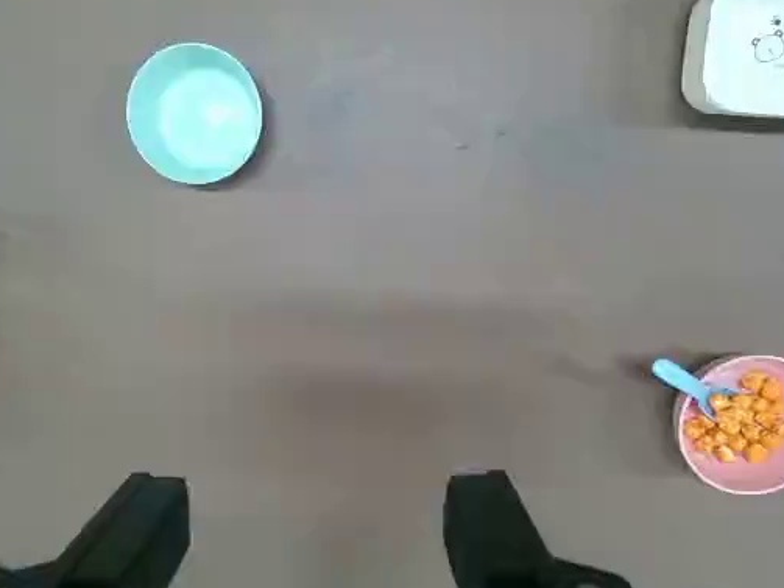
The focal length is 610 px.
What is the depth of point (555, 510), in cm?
62.5
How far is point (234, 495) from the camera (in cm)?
63.2
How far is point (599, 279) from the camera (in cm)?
58.3
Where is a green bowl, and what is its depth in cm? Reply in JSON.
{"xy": [195, 111], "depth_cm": 56.3}
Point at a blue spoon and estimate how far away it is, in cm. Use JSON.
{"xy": [683, 384], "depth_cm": 51.8}
